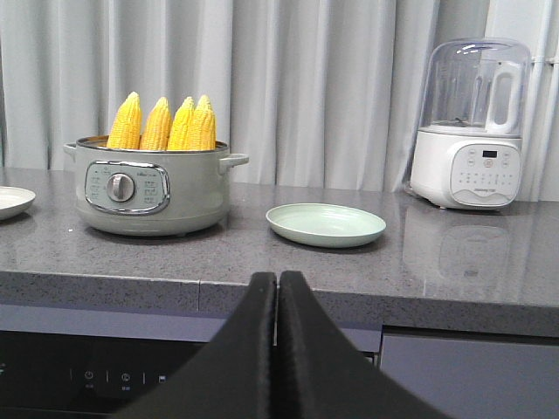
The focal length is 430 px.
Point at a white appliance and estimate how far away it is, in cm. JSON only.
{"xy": [466, 163], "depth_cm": 89.8}
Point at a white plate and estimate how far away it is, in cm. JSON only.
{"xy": [315, 224], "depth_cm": 75.3}
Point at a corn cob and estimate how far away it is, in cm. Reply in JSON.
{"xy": [127, 126], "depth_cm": 74.0}
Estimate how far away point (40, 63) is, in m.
1.106
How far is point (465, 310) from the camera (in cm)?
51.0
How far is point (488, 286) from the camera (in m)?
0.552
